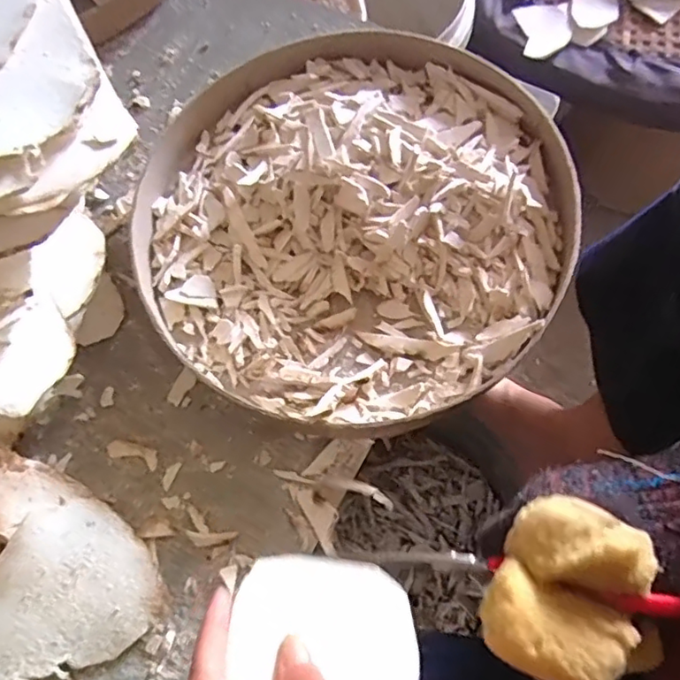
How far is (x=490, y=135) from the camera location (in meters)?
0.426

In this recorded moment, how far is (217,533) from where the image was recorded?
37.6 cm

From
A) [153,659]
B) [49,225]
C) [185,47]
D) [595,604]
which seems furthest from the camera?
[185,47]

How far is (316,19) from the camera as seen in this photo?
20.09 inches

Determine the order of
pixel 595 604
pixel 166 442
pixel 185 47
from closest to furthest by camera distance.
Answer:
1. pixel 595 604
2. pixel 166 442
3. pixel 185 47

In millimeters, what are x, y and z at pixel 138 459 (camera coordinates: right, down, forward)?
(-139, 82, 402)

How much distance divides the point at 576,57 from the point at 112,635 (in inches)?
31.66

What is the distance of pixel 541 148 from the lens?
0.422 m

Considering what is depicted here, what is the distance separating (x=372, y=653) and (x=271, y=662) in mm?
50

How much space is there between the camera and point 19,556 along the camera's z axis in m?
0.370

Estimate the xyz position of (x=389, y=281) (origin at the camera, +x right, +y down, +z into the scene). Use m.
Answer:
(0.035, -0.041, 0.409)

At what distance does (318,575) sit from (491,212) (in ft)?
0.834

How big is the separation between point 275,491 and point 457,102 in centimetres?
31.6

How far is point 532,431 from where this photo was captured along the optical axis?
49.5 centimetres

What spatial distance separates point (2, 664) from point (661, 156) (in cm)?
91.1

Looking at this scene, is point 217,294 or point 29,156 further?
point 217,294

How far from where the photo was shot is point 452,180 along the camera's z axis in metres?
0.398

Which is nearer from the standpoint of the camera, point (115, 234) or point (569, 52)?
point (115, 234)

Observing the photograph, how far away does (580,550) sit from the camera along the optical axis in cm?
24.6

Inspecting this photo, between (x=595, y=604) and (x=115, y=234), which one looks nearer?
(x=595, y=604)

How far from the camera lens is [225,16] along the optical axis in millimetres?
522

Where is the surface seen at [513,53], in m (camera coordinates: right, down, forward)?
(0.233, -0.385, 0.782)

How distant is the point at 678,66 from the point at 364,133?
54.8 cm
